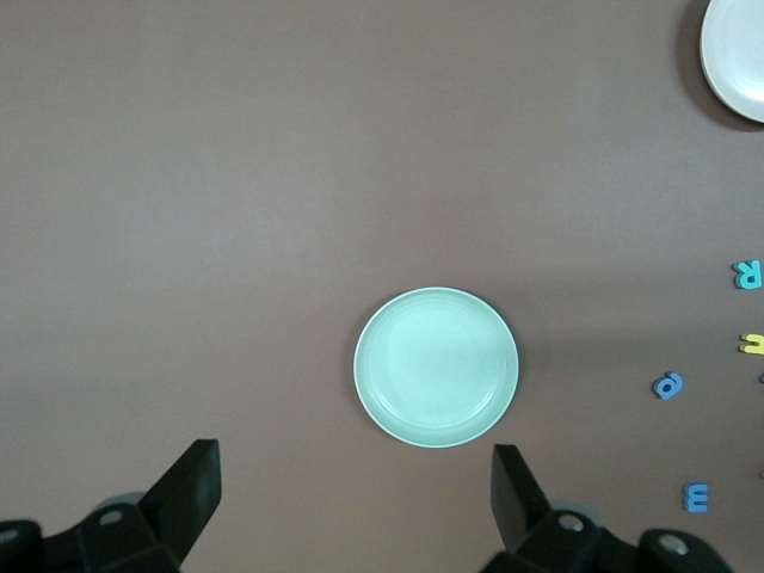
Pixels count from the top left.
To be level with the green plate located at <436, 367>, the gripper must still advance 41.3 centimetres.
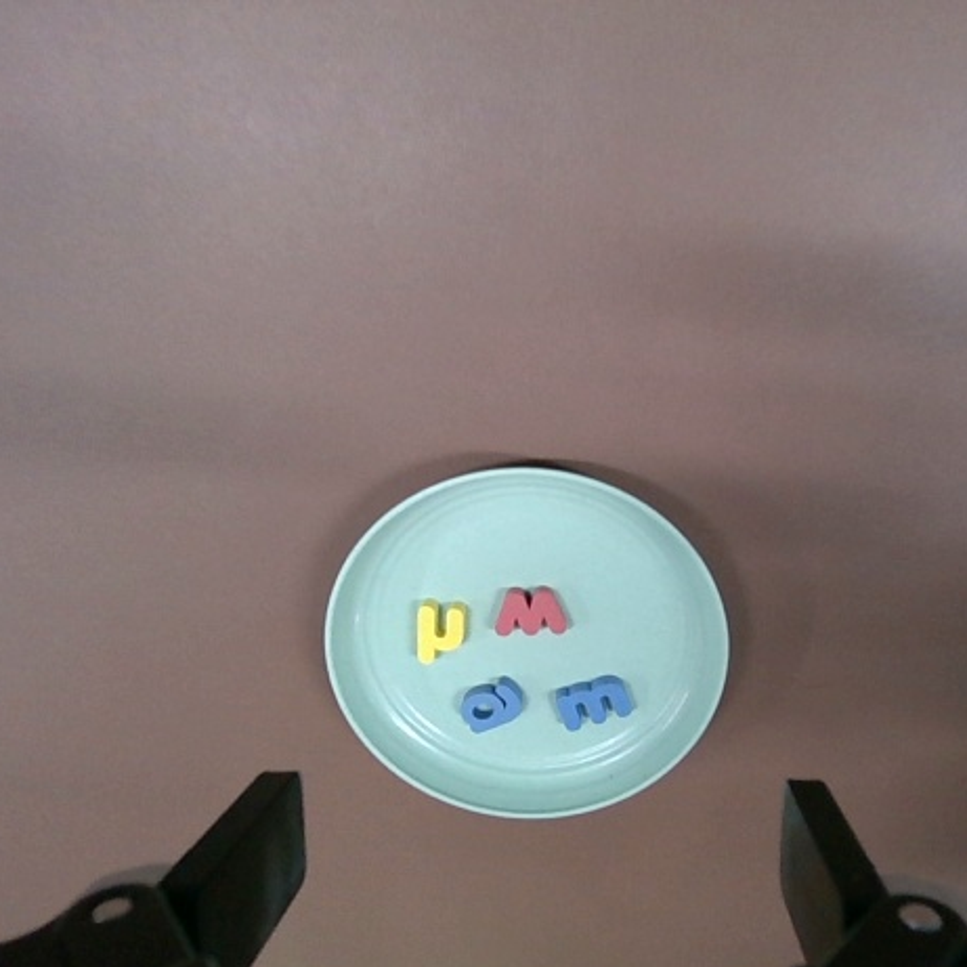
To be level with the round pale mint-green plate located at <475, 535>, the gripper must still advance 24.2 centimetres.
